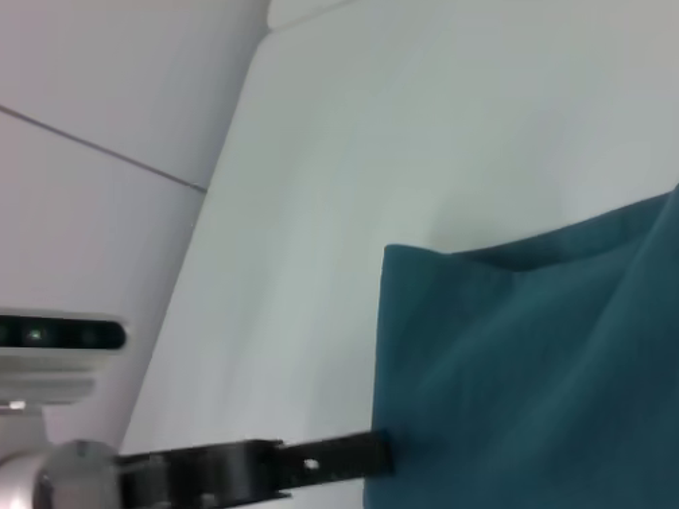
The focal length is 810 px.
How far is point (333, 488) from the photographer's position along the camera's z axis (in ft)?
1.63

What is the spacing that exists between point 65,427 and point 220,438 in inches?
10.38

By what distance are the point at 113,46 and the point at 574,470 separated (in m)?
0.65

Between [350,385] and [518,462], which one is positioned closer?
[518,462]

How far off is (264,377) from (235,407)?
0.04 m

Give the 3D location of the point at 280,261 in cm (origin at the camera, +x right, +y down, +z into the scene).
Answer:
(-4.7, 0.6, 65.2)

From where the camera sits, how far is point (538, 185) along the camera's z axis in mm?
425

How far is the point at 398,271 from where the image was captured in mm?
433

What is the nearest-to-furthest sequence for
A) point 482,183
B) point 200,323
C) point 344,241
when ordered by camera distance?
point 482,183, point 344,241, point 200,323

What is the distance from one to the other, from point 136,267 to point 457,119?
1.505 ft

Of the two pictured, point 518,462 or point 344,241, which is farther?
point 344,241

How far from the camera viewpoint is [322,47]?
713 millimetres

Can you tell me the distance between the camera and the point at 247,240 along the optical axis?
2.358 ft

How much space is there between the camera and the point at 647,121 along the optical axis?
0.38 meters

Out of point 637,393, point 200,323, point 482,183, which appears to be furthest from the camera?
point 200,323

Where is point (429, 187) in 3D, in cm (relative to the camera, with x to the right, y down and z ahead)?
(5.6, -4.2, 50.9)

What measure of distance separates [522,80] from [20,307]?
548 millimetres

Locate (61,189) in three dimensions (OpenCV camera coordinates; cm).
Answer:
(-26.8, -6.3, 80.6)

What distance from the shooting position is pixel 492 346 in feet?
1.25

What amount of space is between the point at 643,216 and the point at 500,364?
92 millimetres

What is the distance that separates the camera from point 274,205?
0.69m

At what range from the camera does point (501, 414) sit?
36.2 centimetres

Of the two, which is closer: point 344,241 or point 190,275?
point 344,241
